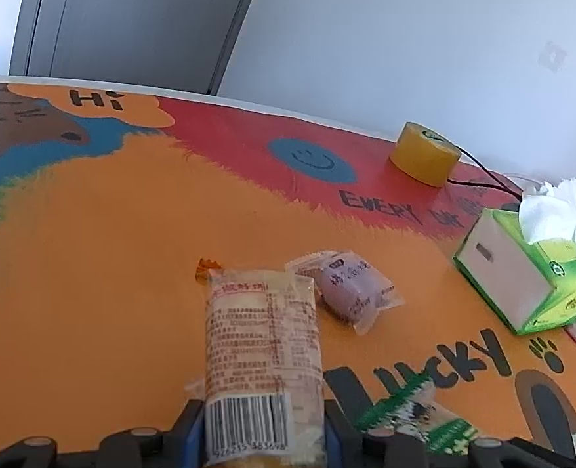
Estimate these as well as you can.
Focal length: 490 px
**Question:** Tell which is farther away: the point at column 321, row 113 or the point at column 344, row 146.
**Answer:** The point at column 321, row 113.

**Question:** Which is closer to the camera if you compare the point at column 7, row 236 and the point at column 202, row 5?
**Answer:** The point at column 7, row 236.

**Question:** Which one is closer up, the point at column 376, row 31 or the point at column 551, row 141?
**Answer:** The point at column 551, row 141.

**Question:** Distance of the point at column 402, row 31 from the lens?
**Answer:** 44.8 in.

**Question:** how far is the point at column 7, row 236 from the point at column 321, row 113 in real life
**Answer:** 49.2 in.

